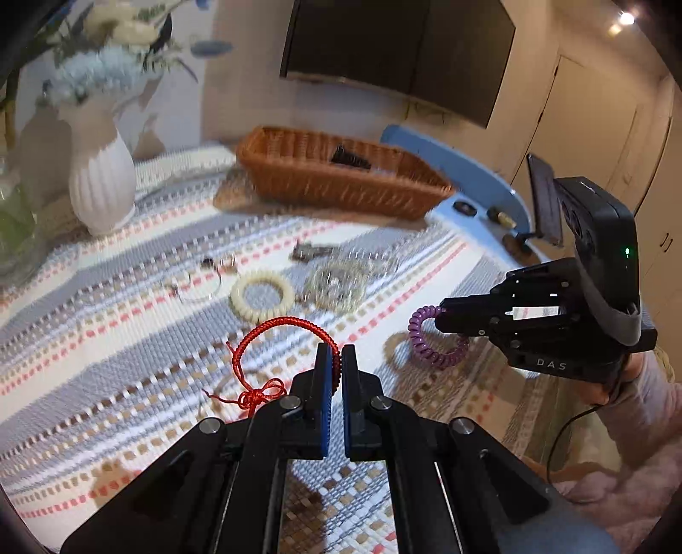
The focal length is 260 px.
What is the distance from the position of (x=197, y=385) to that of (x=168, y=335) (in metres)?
0.05

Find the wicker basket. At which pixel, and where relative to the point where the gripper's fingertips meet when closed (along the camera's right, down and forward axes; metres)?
(324, 187), offset (-0.016, -0.149, 0.167)

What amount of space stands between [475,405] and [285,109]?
0.55 meters

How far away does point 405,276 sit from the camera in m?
0.27

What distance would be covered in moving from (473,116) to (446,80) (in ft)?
0.96

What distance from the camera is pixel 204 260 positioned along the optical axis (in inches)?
8.86

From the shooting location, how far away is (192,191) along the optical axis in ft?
1.01

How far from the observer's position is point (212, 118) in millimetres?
343

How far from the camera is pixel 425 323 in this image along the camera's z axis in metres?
0.23

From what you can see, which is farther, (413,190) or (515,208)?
(515,208)

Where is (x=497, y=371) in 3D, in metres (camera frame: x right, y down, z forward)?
(0.150, 0.083, 0.204)

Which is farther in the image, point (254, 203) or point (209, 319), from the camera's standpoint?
point (254, 203)

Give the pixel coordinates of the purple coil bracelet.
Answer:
(419, 336)

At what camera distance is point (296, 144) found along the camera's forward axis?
394 mm

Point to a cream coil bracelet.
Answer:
[262,294]

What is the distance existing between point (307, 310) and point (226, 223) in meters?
0.15

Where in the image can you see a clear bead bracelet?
(339, 284)

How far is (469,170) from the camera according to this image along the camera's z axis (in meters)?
0.48

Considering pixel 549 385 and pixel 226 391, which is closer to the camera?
pixel 226 391

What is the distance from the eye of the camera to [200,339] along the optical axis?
174mm

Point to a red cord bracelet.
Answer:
(281, 324)

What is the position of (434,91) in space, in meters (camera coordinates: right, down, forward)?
(0.243, -0.484, 0.496)

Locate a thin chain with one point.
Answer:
[199,281]
